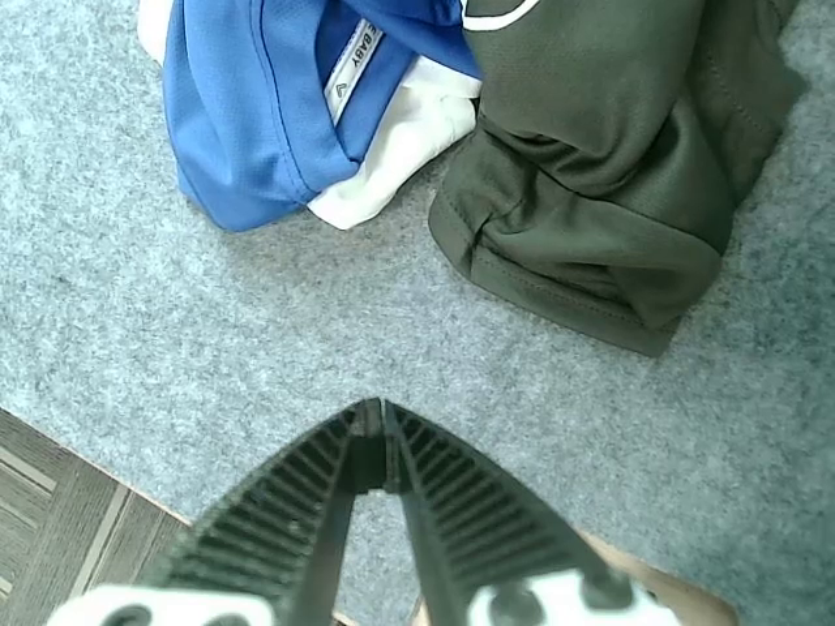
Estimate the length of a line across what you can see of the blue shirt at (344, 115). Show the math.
Physical span ≈ 12.2 cm
Opposite edges: (166, 115), (474, 115)
Span in the image = 474 - 166 = 308 px
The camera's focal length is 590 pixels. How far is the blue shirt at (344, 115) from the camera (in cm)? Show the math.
Distance from the camera = focal length · physical span / span in the image = 590 · 12.2 / 308 = 23.4 cm
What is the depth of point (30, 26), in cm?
28.9
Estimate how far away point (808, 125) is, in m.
0.225
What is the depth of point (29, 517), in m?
1.125
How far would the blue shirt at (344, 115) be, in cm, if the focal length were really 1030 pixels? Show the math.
Distance from the camera = focal length · physical span / span in the image = 1030 · 12.2 / 308 = 40.8 cm
